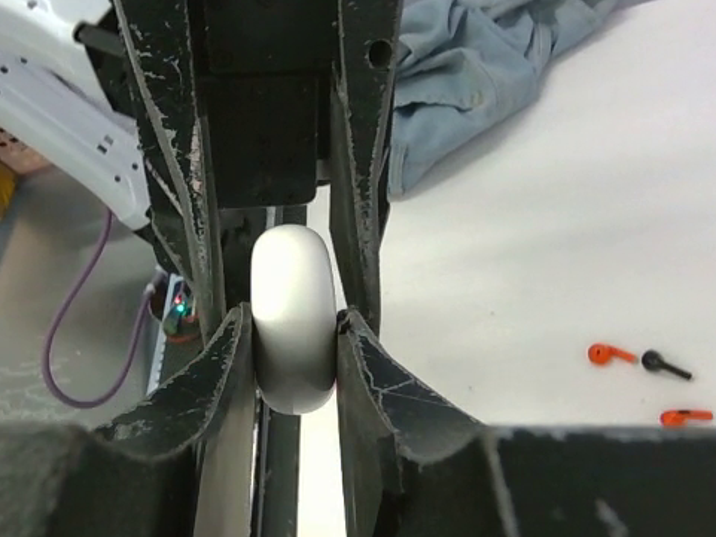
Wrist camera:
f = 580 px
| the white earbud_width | 2 centimeters |
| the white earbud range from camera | 13 centimeters |
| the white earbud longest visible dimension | 5 centimeters |
